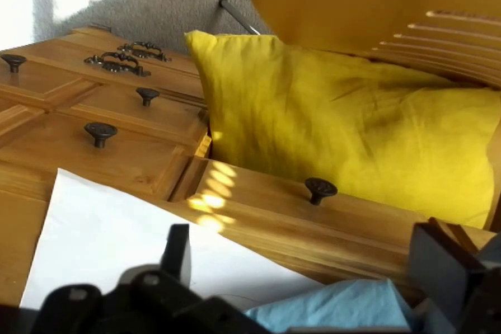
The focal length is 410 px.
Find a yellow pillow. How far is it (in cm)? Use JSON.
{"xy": [359, 122], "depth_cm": 49.5}
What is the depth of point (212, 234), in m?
0.30
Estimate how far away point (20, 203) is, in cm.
31.2
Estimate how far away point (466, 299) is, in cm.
12.6
